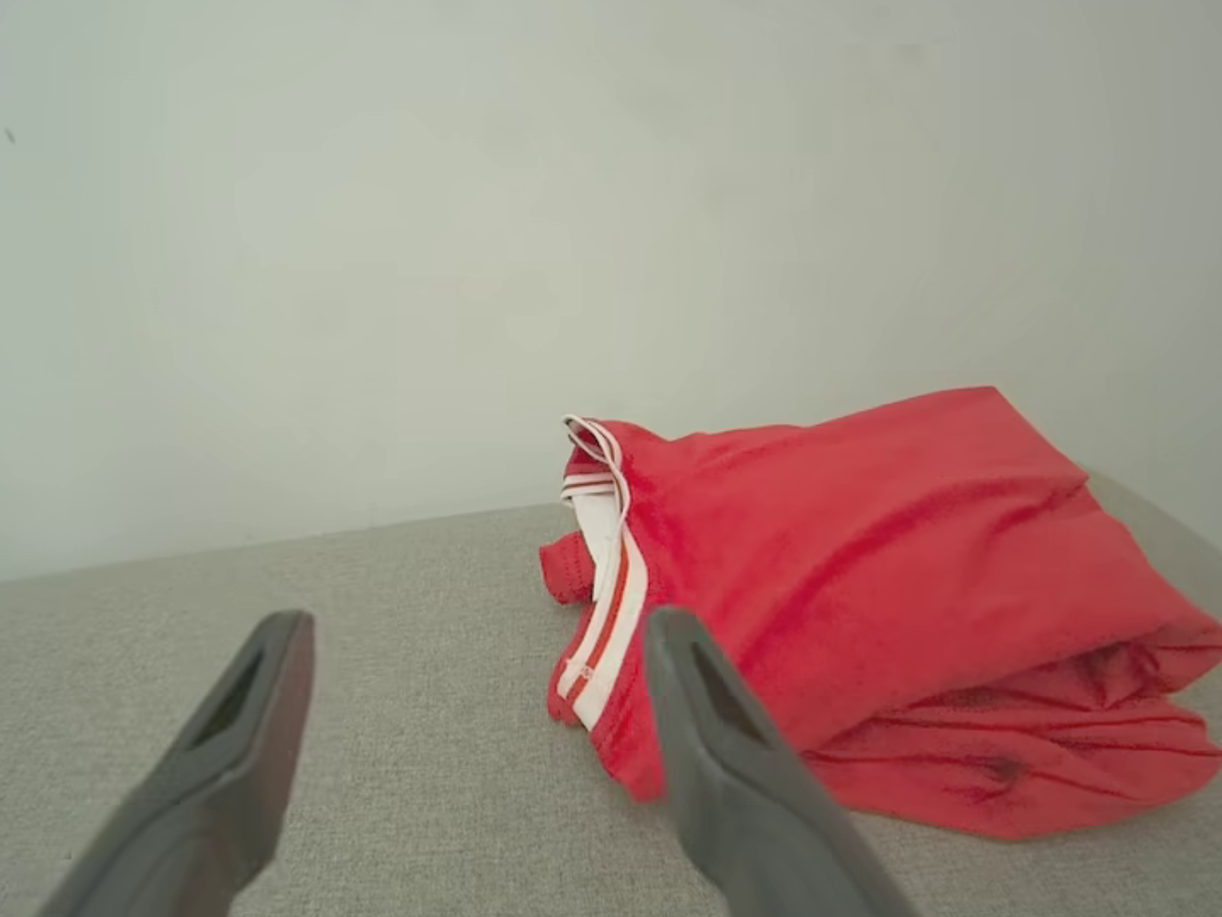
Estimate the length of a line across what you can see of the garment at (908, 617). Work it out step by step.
Physical size ~ 18.1 cm
Endpoints: (577, 634), (1191, 604)
Apparent size = sqrt((1191 - 577)**2 + (634 - 604)**2) = 615 px
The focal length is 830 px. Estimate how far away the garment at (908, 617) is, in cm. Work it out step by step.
Distance from the camera = focal length * physical size / apparent size = 830 * 18.1 / 615 = 24.4 cm
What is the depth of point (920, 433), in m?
0.321
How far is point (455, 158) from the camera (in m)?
0.524
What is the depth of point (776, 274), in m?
0.555
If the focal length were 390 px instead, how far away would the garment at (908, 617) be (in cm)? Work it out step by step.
Distance from the camera = focal length * physical size / apparent size = 390 * 18.1 / 615 = 11.5 cm
